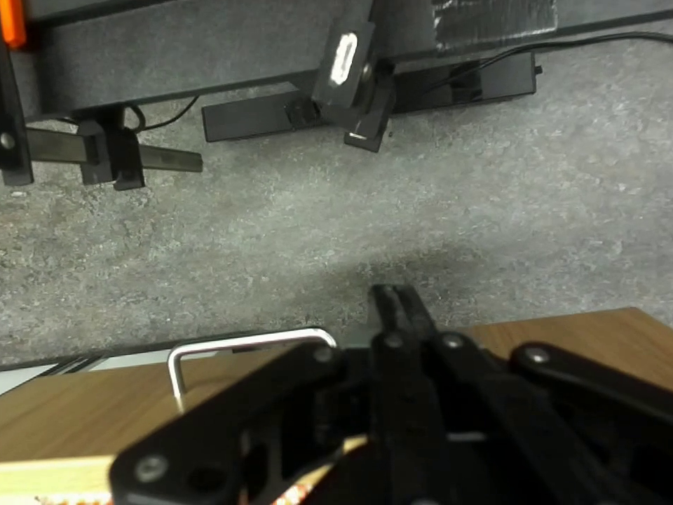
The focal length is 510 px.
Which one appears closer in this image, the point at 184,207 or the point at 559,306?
the point at 559,306

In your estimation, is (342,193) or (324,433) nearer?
(324,433)

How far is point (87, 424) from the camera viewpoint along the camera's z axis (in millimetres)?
283

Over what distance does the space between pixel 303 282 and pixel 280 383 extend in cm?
97.3

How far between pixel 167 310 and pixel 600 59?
98.9 centimetres

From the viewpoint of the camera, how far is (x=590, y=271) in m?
0.974

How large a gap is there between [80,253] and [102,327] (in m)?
0.186

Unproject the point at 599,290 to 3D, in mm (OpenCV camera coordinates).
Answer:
(476, 68, 976)

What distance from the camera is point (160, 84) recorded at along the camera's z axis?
0.260 m

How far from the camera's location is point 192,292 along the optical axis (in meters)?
1.138

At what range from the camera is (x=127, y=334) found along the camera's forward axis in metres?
1.187

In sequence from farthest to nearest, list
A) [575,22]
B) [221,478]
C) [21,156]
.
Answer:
[21,156]
[575,22]
[221,478]

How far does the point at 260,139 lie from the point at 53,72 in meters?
0.793

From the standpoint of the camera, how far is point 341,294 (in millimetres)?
1068

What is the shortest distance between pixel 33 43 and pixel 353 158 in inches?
30.76

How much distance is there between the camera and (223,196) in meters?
1.090

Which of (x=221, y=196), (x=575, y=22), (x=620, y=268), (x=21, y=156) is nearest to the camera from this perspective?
(x=575, y=22)

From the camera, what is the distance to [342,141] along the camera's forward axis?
1.022 m

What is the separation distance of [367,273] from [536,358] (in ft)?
3.046

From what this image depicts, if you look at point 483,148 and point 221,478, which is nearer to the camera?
point 221,478

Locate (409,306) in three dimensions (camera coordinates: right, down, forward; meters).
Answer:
(0.021, 0.016, 0.151)

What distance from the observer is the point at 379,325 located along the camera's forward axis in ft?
0.470

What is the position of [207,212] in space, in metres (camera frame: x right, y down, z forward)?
(-0.283, -0.088, 1.103)
